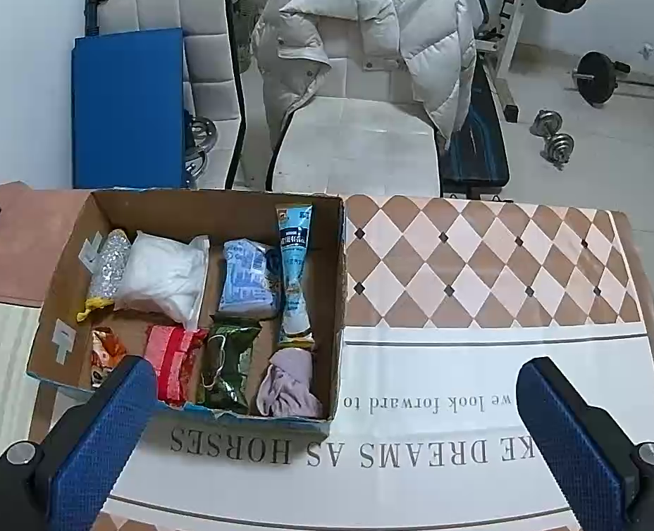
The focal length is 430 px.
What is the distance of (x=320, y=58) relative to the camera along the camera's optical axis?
1052 mm

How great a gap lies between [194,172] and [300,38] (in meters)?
0.441

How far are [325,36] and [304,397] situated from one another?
96.0 cm

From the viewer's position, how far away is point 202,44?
97.1 centimetres

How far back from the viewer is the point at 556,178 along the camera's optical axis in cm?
161.6

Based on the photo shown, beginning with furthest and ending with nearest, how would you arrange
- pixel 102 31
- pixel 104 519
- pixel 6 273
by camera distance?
pixel 102 31
pixel 6 273
pixel 104 519

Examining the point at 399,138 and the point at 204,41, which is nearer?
the point at 204,41

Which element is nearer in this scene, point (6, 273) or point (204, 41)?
point (6, 273)

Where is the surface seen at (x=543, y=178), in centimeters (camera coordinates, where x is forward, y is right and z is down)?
(161.4, 89.6, -34.8)

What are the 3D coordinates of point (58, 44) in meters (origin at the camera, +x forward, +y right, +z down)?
(0.797, -0.650, -0.516)

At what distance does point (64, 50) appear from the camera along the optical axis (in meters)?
0.828

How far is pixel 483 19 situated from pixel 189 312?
2.056 meters

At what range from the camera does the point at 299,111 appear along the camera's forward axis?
1156 millimetres

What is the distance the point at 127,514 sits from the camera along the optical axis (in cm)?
40.6

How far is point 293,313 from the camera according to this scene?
0.474 m

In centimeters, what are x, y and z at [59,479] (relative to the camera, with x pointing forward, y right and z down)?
(6.6, -5.2, 4.3)

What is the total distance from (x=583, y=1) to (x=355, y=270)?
1.663 m

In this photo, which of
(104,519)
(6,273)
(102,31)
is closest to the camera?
(104,519)

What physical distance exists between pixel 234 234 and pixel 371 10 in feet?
2.486

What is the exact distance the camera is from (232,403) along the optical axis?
43.6 centimetres

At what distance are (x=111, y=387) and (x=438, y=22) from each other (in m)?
1.114

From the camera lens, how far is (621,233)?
0.604 m

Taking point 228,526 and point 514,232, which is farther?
point 514,232
